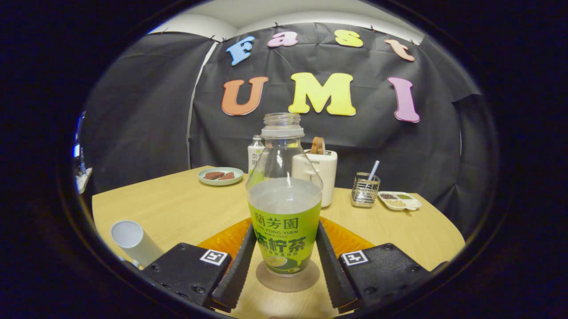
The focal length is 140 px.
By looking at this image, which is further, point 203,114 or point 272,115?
point 203,114

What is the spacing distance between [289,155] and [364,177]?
17.53 inches

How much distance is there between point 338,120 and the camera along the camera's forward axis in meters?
0.599

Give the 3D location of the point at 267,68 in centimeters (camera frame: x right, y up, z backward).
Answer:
(-11.9, 63.3, -65.9)

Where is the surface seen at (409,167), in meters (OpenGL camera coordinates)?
(0.586, -0.029, -0.500)

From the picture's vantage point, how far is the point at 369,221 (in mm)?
307

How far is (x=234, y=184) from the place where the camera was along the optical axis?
54.6cm

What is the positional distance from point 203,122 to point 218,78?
0.387 metres

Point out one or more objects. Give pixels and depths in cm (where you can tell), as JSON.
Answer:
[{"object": "white cup", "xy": [133, 243]}, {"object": "divided dish", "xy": [399, 200], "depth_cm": 37.8}, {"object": "wire holder", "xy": [365, 189]}, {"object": "white toaster", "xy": [326, 173], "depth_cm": 36.4}, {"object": "orange ribbed coaster", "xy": [224, 241], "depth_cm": 8.8}, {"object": "wooden table", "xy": [177, 206], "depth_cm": 30.0}]

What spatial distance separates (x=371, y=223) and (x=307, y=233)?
305 mm

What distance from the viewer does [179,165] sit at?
819 millimetres

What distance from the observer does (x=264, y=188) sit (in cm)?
9.7

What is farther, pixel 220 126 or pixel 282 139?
pixel 220 126

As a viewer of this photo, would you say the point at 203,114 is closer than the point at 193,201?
No

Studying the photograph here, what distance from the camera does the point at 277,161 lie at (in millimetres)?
102

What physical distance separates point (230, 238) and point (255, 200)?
0.047m

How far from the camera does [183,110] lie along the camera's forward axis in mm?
766

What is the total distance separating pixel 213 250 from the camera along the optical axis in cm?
6.7
